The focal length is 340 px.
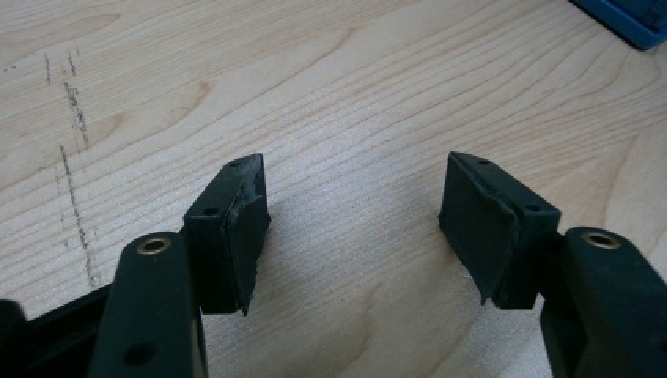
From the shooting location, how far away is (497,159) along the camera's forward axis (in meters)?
0.119

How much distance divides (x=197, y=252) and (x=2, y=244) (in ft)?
0.270

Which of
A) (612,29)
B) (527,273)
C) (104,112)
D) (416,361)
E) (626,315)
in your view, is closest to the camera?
(626,315)

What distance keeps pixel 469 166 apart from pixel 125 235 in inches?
4.05

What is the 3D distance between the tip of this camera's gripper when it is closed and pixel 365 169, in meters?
0.011

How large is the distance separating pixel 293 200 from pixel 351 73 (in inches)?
2.34

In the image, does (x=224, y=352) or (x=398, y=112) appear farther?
(x=398, y=112)

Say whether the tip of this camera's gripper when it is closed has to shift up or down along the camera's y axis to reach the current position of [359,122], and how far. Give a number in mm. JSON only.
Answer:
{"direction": "up", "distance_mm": 20}

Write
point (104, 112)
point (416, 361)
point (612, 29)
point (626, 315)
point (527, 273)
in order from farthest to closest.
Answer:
point (612, 29) > point (104, 112) > point (416, 361) > point (527, 273) > point (626, 315)

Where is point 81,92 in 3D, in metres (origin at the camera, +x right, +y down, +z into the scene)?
(-0.098, -0.038, 0.131)

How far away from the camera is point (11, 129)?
123mm

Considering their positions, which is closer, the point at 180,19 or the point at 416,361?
the point at 416,361

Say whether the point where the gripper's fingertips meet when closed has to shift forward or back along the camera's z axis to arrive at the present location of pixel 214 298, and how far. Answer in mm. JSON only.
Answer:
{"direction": "back", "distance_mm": 35}

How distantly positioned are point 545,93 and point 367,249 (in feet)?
0.313

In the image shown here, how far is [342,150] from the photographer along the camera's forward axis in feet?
0.394

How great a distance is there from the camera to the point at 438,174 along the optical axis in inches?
4.57

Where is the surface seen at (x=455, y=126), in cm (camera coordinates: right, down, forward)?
(4.5, -2.3, 12.5)

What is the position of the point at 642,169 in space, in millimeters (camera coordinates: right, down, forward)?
(107, -7, 117)

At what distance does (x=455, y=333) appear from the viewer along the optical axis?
0.308 feet

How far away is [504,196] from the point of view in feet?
0.230

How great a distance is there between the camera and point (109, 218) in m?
0.108

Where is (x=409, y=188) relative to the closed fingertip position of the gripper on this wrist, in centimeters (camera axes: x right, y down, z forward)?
(2.1, 0.4, 0.6)

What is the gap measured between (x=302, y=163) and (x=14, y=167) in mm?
99

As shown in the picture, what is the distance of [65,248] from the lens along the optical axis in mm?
104

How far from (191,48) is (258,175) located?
8.5 cm

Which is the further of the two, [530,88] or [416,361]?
[530,88]

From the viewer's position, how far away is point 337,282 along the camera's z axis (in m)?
0.100
